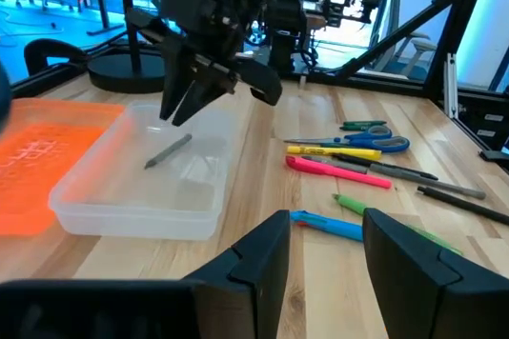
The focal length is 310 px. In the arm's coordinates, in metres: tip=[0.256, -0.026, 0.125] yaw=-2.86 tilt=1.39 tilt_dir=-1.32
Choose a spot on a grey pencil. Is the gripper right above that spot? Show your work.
Grey pencil: pixel (167, 151)
Spot straight below the gripper: below the image
Gap right in the image ~ -0.159 m
Gap up in the image ~ 0.259 m
Image right, in the arm's axes = (cos(yaw), sin(yaw)) = (cos(-2.86), sin(-2.86)) = (-0.961, -0.278)
Image up, in the arm's axes = (-sin(yaw), cos(yaw)) = (0.278, -0.961)
Move = gap right * image right + gap up * image up = -0.159 * (-0.961, -0.278) + 0.259 * (0.278, -0.961) = (0.225, -0.205) m
Goal = tip + move = (0.256, -0.026) + (0.225, -0.205) = (0.481, -0.231) m
Length of the move = sqrt(0.225**2 + (-0.205)**2) = 0.304 m
Lined up (within 0.02 m)? 0.304 >= 0.02, so no
